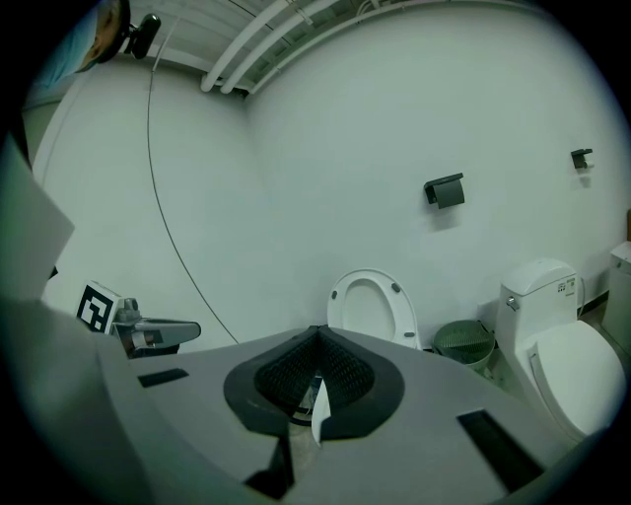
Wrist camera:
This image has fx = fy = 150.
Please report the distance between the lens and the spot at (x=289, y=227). 1.151m
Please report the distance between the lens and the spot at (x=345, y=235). 0.931m
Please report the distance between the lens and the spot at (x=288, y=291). 1.157m
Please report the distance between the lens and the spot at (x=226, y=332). 0.694m
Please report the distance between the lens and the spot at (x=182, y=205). 0.642m
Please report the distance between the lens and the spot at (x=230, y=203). 0.898m
